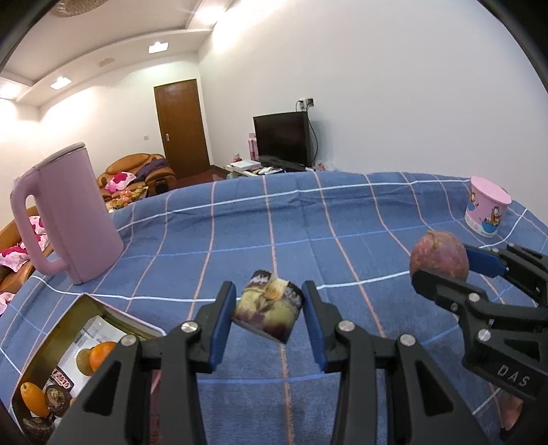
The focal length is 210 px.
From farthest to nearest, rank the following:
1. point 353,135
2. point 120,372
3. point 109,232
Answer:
point 353,135, point 109,232, point 120,372

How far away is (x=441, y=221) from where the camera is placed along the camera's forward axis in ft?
0.924

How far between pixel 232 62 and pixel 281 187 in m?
2.856

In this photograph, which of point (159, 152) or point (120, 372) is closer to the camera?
point (120, 372)

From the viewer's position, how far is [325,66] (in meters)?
1.093

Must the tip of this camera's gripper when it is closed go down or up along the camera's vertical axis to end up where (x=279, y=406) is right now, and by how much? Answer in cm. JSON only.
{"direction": "down", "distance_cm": 8.7}

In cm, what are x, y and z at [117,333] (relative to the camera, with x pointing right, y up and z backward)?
(-16.4, -10.8, -16.4)

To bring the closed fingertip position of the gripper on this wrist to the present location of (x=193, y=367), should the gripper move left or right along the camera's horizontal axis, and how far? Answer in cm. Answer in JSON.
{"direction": "left", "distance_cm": 2.7}

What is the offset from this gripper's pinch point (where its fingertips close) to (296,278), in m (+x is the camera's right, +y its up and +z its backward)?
(0.031, -0.014, -0.095)

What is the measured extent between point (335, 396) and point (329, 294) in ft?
0.344

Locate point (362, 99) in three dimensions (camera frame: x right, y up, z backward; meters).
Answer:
(0.587, 0.834, -1.002)

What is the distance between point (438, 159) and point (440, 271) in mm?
1089

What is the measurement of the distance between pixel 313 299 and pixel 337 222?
22.9cm

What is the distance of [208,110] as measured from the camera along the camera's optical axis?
11.285 ft

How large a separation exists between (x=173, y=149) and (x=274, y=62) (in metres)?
2.914

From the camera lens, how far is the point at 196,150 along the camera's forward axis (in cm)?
389.7

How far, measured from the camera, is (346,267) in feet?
0.753

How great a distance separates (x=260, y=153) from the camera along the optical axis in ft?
6.643

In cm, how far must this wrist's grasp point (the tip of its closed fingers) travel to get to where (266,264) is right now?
12.1

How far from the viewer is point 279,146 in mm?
1719

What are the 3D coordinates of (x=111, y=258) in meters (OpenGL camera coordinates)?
(-0.270, -0.042, -0.285)

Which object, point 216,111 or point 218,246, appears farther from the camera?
point 216,111

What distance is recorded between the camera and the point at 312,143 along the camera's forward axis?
1.547 m

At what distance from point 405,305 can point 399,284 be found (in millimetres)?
30

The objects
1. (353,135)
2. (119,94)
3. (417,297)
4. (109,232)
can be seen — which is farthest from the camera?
(119,94)

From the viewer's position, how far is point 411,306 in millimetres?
165

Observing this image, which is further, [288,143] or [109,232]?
[288,143]
